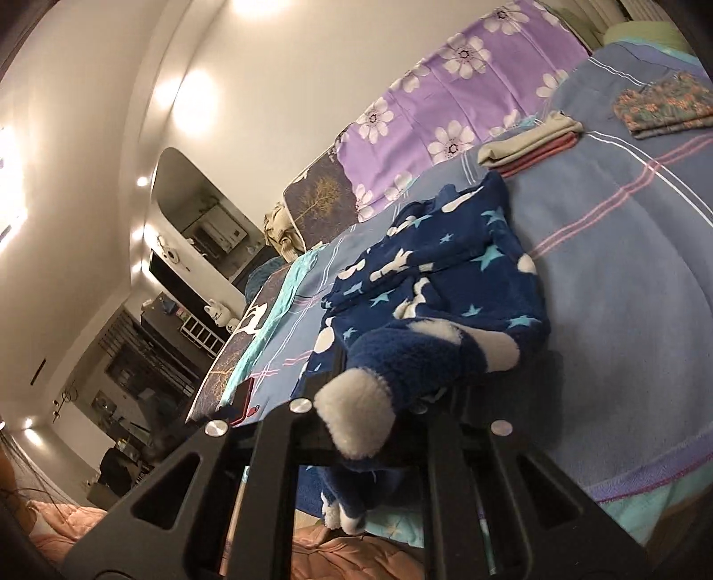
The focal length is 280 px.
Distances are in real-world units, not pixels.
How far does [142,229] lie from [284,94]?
3.13 meters

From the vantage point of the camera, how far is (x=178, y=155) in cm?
246.9

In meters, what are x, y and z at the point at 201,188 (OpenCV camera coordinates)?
(-2.414, -1.471, 3.554)

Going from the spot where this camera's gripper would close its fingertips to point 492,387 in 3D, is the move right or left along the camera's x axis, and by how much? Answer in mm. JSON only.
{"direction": "right", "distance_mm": 115}

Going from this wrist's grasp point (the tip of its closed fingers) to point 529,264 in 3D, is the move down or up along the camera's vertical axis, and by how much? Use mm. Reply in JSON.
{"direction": "up", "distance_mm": 56}

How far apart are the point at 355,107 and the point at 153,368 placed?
5.94 meters

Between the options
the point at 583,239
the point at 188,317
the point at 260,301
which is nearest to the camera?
the point at 583,239

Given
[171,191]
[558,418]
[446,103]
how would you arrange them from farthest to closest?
1. [171,191]
2. [446,103]
3. [558,418]

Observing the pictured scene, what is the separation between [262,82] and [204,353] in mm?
4512

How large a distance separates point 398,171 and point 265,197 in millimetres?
1199

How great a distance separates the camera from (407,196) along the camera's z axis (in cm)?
102.3

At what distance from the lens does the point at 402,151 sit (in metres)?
1.23

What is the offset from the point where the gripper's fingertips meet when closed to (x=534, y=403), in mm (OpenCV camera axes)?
(134, 55, 35)

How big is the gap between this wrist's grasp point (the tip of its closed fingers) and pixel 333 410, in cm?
5.5

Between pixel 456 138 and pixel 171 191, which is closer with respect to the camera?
pixel 456 138

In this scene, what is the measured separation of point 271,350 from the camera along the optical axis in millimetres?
845

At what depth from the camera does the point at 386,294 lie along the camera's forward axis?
42.7cm

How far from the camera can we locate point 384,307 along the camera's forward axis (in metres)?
0.40

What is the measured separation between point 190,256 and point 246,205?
1679 mm

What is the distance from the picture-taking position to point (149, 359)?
172.52 inches

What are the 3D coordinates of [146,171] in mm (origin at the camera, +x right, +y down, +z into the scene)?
(-2302, -1233, 2133)

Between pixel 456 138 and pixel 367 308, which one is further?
pixel 456 138

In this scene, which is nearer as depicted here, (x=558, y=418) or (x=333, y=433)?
(x=333, y=433)

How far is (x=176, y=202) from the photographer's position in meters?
3.21

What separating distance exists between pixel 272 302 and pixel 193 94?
1.91 metres

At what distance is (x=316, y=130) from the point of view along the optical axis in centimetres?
151.7

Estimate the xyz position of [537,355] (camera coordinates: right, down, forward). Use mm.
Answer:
(152, 60, 190)
